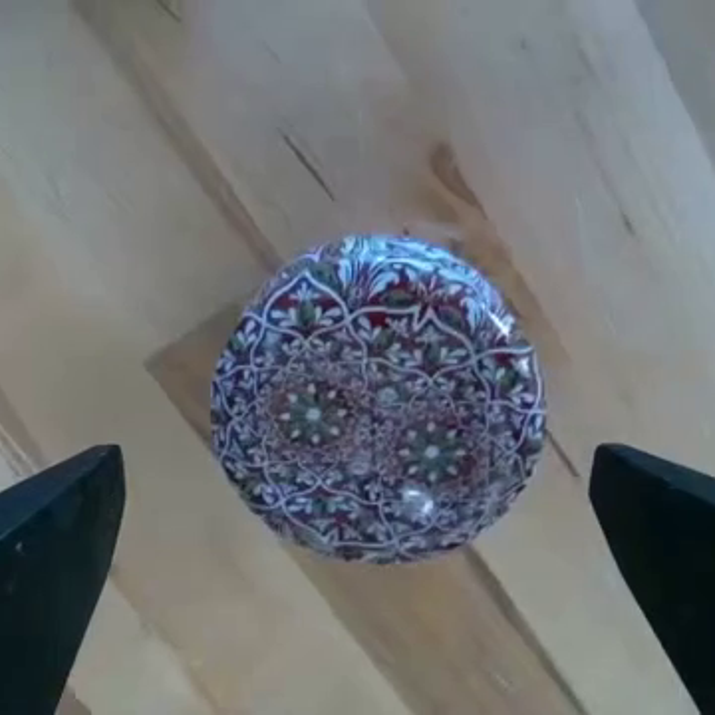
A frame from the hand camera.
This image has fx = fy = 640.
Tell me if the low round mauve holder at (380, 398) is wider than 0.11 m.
no
